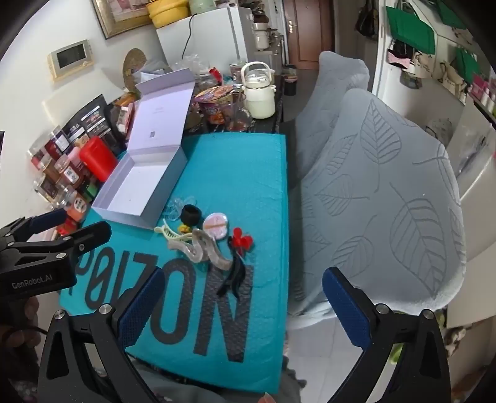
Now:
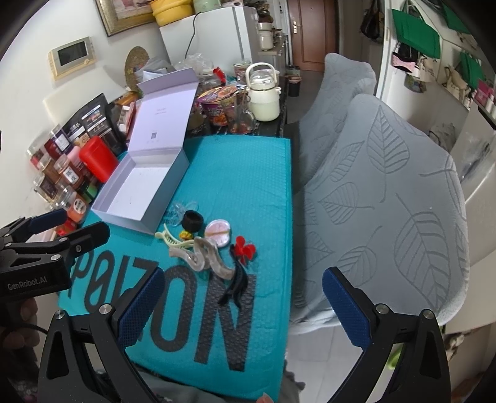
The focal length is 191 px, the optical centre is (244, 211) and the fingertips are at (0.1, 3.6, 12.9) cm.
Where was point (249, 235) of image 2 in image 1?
[247, 227]
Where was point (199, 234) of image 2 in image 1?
[197, 227]
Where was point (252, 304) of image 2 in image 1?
[250, 294]
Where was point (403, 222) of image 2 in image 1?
[397, 209]
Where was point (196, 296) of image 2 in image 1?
[195, 288]
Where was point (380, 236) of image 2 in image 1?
[375, 225]
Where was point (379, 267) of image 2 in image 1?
[376, 255]
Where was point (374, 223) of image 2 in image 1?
[369, 212]
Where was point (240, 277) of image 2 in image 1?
[238, 268]
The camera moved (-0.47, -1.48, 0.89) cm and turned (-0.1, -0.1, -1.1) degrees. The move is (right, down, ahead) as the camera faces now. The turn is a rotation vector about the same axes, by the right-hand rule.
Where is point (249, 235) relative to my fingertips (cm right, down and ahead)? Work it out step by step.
In image 1: (247, 227)
Lens distortion: small
Corrected for the turn = (247, 227) rotated by (0.1, 0.1, 1.1) degrees = (247, 227)
Parallax in y = 227 - 235 = -8 px, too small to triangulate
Estimated depth ≈ 36.1 cm
Right of the camera ≈ 1.1 cm
Down from the camera ≈ 4.5 cm
From the fingertips = (right, down, depth) - fingertips = (1.1, 4.5, 36.1) - (0.1, 3.6, 12.9) = (1.0, 0.9, 23.2) cm
Would the fingertips close on that exact spot? no
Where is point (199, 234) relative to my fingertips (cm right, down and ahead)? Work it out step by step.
In image 1: (197, 227)
Lens distortion: small
Corrected for the turn = (197, 227) rotated by (0.1, 0.1, 1.1) degrees = (197, 226)
Parallax in y = 226 - 234 = -8 px, too small to triangulate
Estimated depth ≈ 38.0 cm
Right of the camera ≈ -9.1 cm
Down from the camera ≈ 4.7 cm
From the fingertips = (right, down, depth) - fingertips = (-9.1, 4.7, 38.0) - (0.1, 3.6, 12.9) = (-9.2, 1.1, 25.1) cm
Would the fingertips close on that exact spot? no
